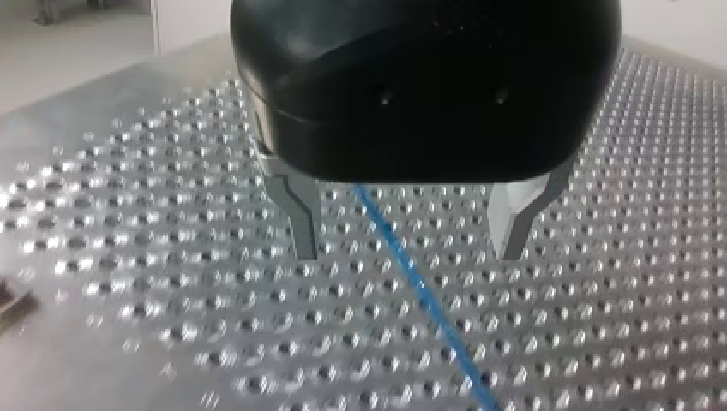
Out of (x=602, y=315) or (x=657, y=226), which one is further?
(x=657, y=226)

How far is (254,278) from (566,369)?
0.151 m

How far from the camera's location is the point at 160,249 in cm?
24.8

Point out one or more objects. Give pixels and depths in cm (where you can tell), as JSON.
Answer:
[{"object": "blue cable", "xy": [414, 276]}, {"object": "perforated table", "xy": [155, 223], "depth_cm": 25.9}]

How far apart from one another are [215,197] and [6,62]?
1.696 m

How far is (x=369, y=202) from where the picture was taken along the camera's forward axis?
0.305 metres

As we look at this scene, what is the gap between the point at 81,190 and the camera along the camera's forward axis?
0.266 meters

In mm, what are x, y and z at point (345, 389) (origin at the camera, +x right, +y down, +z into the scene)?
(-10, 68, 212)

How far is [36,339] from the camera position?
0.661 feet

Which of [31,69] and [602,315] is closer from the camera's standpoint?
[602,315]

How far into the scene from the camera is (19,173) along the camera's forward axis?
0.266 meters

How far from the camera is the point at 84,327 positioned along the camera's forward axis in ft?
0.687

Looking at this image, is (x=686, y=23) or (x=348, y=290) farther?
(x=686, y=23)

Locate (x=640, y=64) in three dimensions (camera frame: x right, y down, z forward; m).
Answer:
(0.302, -0.176, 0.583)

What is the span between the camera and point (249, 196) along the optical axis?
0.289m

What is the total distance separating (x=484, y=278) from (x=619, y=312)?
7.4 centimetres

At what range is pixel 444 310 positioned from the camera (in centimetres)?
25.4

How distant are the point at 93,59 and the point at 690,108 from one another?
1.710 meters
